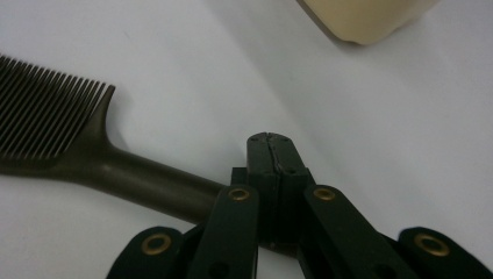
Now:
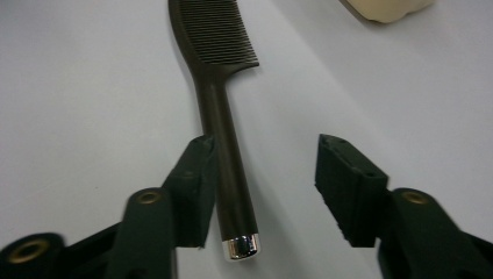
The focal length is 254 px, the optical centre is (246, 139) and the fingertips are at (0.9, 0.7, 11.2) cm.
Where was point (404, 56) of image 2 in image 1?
[386, 88]
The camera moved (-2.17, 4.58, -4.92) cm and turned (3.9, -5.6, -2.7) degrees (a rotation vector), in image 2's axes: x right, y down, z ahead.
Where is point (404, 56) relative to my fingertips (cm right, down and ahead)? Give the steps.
In image 1: (386, 88)
Lens distortion: small
Without the rotation = (386, 88) rotated by (-3.9, 5.6, 2.7) degrees = (421, 111)
Disparity in y = 111 - 56 = 55 px
Pixels from centre = 111 - 139 = -28 px
Depth = (focal length * move down - pixels from centre * move ahead) / disparity = (254 * 4.58 - (-28) * (-4.92)) / 55 = (1163.32 - 137.76) / 55 = 1025.56 / 55 = 18.6 cm
Right of the camera = (x - centre x) * depth / focal length = (404 - 246) * 18.6 / 254 = 11.6 cm
Down from the camera = (y - centre y) * depth / focal length = (56 - 139) * 18.6 / 254 = -6.1 cm
From the fingertips = (right, down, depth) - fingertips = (11.6, -6.1, 18.6) - (0.9, 0.7, 11.2) = (10.7, -6.8, 7.4) cm
If I closed now, would that point be between the fingertips? no
